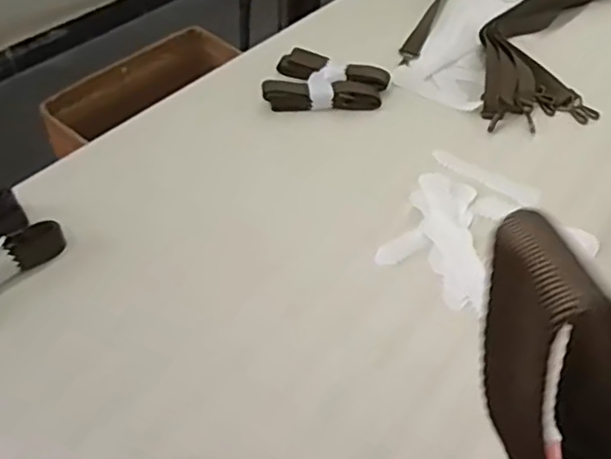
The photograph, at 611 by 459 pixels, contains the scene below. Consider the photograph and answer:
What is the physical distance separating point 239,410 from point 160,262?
0.22 m

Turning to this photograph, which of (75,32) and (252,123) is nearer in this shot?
(252,123)

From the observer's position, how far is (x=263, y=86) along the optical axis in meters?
1.06

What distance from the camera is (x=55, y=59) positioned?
2466 millimetres

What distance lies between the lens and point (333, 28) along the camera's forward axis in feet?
4.05

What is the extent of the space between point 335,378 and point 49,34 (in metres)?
2.14

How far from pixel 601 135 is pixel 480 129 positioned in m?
0.22

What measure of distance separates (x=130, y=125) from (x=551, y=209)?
2.252 feet

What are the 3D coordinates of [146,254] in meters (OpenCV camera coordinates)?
(-0.205, 0.032, 0.842)

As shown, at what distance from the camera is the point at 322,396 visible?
768mm

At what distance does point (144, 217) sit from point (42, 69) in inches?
71.06

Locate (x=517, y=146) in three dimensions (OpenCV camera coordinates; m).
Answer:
(0.362, -0.141, 1.040)

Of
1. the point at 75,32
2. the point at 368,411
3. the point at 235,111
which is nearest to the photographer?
the point at 368,411

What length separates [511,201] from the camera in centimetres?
94.9

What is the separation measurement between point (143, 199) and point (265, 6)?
4.739 ft

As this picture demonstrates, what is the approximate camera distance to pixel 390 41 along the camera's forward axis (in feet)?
3.98

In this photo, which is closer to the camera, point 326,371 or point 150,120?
point 326,371

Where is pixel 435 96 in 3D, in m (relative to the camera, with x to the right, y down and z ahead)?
(0.233, -0.237, 1.104)

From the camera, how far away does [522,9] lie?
1.27 metres

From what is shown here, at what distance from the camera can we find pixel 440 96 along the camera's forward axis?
1.11 m

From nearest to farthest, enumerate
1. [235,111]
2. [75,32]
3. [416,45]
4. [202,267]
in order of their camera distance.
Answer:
[202,267] → [235,111] → [416,45] → [75,32]

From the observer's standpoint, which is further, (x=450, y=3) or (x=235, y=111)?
(x=450, y=3)

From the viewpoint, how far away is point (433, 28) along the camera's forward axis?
4.100ft
